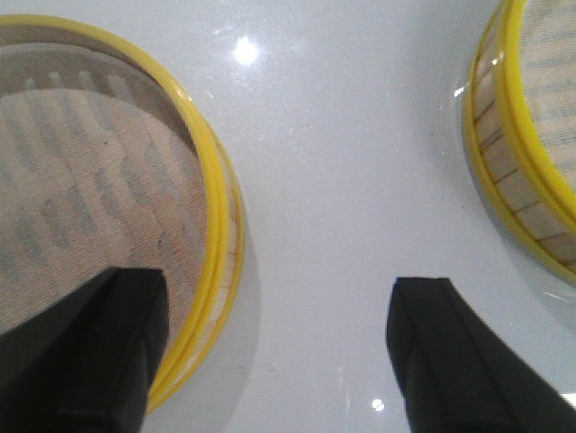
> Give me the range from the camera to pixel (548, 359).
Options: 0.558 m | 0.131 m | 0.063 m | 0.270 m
0.270 m
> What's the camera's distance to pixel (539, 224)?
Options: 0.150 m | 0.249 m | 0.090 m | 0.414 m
0.249 m
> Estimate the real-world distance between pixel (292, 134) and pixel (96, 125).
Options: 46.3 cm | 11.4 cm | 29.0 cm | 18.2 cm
11.4 cm
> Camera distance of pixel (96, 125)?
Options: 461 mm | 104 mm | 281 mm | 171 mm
281 mm
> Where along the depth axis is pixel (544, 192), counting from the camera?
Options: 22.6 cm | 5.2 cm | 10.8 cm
22.6 cm
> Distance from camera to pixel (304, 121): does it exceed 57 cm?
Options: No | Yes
No
